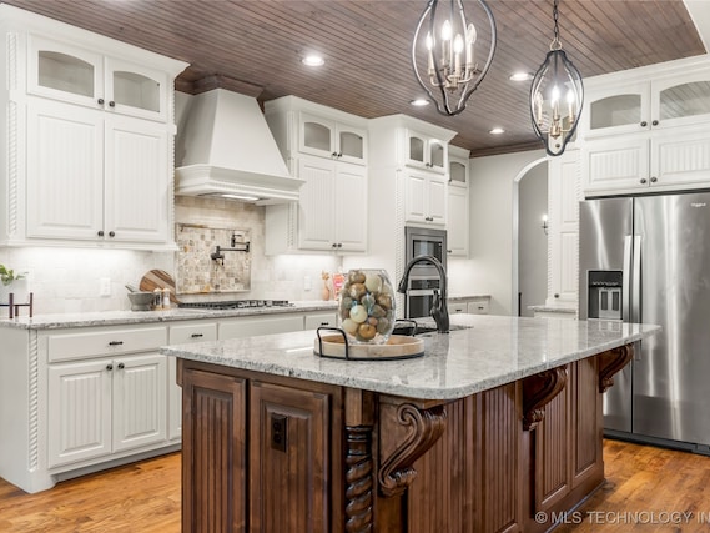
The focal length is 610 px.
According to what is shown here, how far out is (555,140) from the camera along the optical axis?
9.87 ft

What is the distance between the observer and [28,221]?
3.53 m

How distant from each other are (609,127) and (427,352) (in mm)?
3064

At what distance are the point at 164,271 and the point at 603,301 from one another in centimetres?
319

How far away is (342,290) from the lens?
2.08 metres

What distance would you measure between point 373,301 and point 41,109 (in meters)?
2.63

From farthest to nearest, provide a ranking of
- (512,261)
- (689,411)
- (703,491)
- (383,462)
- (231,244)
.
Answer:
(512,261)
(231,244)
(689,411)
(703,491)
(383,462)

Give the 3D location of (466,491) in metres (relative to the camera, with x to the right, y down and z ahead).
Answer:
(0.40, 0.81, 2.21)

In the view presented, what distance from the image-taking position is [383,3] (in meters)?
3.30

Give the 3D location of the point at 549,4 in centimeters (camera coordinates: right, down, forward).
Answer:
(104, -140, 325)

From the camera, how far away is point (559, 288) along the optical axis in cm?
497

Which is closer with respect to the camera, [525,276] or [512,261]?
[512,261]

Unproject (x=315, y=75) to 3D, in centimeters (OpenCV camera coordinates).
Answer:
(-29, -141, 453)

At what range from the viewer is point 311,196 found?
528 cm

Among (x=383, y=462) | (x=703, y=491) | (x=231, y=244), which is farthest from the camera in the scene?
(x=231, y=244)

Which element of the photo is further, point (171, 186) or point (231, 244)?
point (231, 244)

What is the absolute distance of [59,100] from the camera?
3.65m

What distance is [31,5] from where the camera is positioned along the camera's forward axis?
132 inches

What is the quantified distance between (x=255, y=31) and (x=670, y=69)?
284 cm

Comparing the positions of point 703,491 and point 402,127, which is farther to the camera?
point 402,127

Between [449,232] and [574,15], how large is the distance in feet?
11.9

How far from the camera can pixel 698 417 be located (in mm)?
3978

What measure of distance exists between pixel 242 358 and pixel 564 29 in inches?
112
